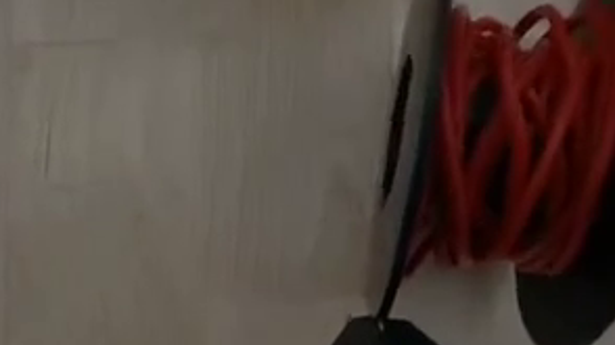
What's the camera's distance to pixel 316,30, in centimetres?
That's 15.7 cm.
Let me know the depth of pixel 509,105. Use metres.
The depth is 0.102 m.
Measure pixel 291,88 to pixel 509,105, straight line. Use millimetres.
It's about 63 mm.
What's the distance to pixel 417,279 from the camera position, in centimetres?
Approximately 14.5 cm.
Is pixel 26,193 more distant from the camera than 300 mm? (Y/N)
N
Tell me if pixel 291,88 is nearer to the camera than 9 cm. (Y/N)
N
